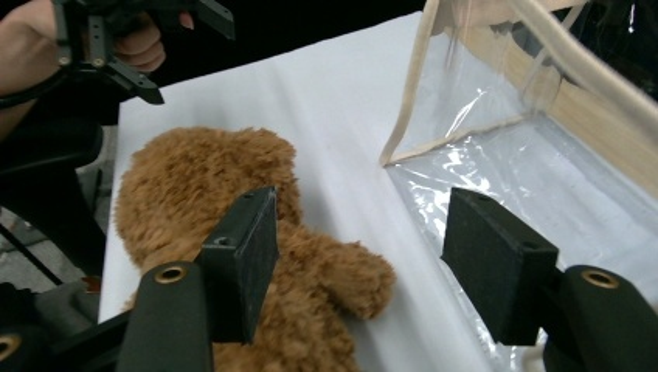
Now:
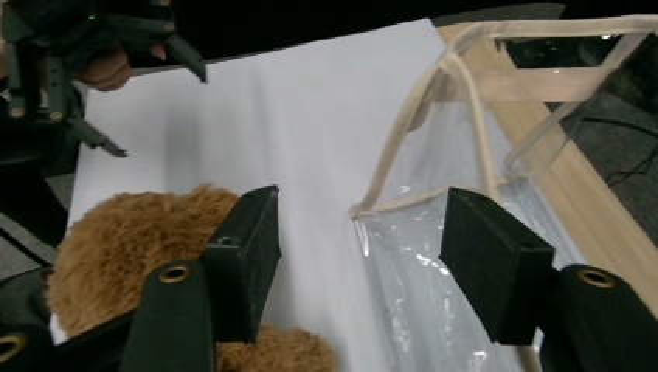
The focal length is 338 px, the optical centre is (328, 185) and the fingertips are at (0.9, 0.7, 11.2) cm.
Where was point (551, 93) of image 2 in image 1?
[552, 1]
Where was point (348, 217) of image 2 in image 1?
[379, 166]
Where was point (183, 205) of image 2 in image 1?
[234, 135]
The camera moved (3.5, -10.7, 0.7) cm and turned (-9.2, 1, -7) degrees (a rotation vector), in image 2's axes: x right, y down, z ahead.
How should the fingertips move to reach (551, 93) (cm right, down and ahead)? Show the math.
In image 1: (552, 1)
Lens distortion: small
With the camera's turn undone = (552, 1) rotated by (9.2, -1, 7) degrees = (592, -41)
Disparity in y = -41 − 93 = -134 px
Pixels from centre = -41 − 185 = -226 px
Depth = (focal length × move down − pixels from centre × move ahead) ÷ disparity = (338 × (-10.7) − (-226) × 0.7) ÷ (-134) = (-3616.6 − (-158.2)) ÷ (-134) = -3458.4 ÷ (-134) = 25.8 cm
Right of the camera ≈ 17.2 cm
Down from the camera ≈ -7.1 cm
Offset = (right, down, depth) − fingertips = (17.2, -7.1, 25.8) − (0.9, 0.7, 11.2) = (16.3, -7.8, 14.6) cm
Between the fingers? no
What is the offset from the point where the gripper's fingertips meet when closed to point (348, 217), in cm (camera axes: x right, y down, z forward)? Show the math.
In image 1: (379, 166)
Lens distortion: small
With the camera's turn undone = (379, 166) rotated by (9.2, -1, 7) degrees = (379, 117)
Disparity in y = 117 − 217 = -100 px
Pixels from centre = 117 − 185 = -68 px
Depth = (focal length × move down − pixels from centre × move ahead) ÷ disparity = (338 × (-10.7) − (-68) × 0.7) ÷ (-100) = (-3616.6 − (-47.6)) ÷ (-100) = -3569 ÷ (-100) = 35.7 cm
Right of the camera = (x − centre x) × depth ÷ focal length = (348 − 328) × 35.7 ÷ 338 = 2.1 cm
Down from the camera = (y − centre y) × depth ÷ focal length = (217 − 185) × 35.7 ÷ 338 = 3.4 cm
Offset = (right, down, depth) − fingertips = (2.1, 3.4, 35.7) − (0.9, 0.7, 11.2) = (1.2, 2.7, 24.5) cm
Between the fingers? no
